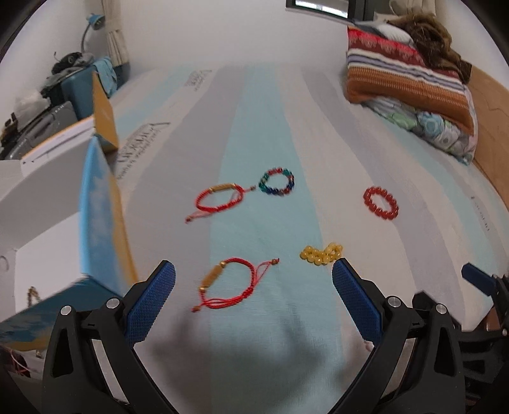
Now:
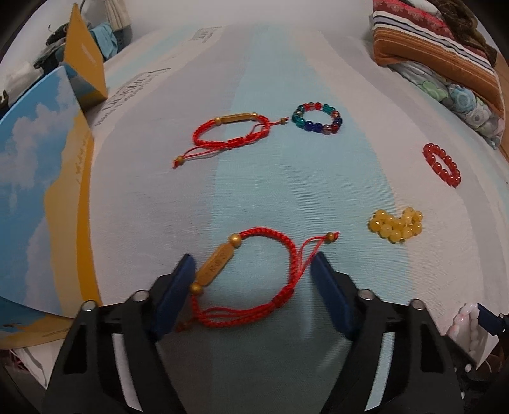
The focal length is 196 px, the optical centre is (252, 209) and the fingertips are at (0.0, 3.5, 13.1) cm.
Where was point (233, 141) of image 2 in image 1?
[220, 207]
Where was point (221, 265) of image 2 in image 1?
[216, 276]
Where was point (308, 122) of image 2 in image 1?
[268, 188]
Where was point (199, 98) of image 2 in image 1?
[196, 166]
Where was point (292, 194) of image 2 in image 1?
[254, 239]
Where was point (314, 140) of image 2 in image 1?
[272, 201]
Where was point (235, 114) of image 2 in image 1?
[221, 184]
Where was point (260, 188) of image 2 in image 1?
[236, 236]
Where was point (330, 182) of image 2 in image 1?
[278, 230]
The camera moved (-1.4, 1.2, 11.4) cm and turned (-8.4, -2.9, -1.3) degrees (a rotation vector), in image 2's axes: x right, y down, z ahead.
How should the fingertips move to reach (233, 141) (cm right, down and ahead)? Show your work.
Same point in image 1: (220, 207)
Lens distortion: small
Corrected for the turn = (220, 207) rotated by (8.4, 2.9, 1.3) degrees = (230, 178)
Shift in y = 178 - 141 = 37 px
Pixels from centre = 178 - 209 = -31 px
Depth = (focal length · move down - pixels from centre · move ahead) / shift = (196 · 1.2 - (-31) · 11.4) / 37 = (235.2 - (-353.4)) / 37 = 588.6 / 37 = 15.9 cm
Right of the camera ≈ -1.6 cm
Down from the camera ≈ -5.8 cm
From the fingertips = (right, down, depth) - fingertips = (-1.6, -5.8, 15.9) - (0.0, 3.5, 13.1) = (-1.6, -9.3, 2.8) cm
If I closed now, would that point be between the fingertips? no
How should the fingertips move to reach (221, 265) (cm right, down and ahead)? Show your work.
Same point in image 1: (216, 276)
Lens distortion: too large to triangulate
Depth ≈ 10.7 cm
Right of the camera ≈ -1.8 cm
Down from the camera ≈ 3.2 cm
From the fingertips = (right, down, depth) - fingertips = (-1.8, 3.2, 10.7) - (0.0, 3.5, 13.1) = (-1.8, -0.3, -2.4) cm
If I closed now, would that point be between the fingertips? yes
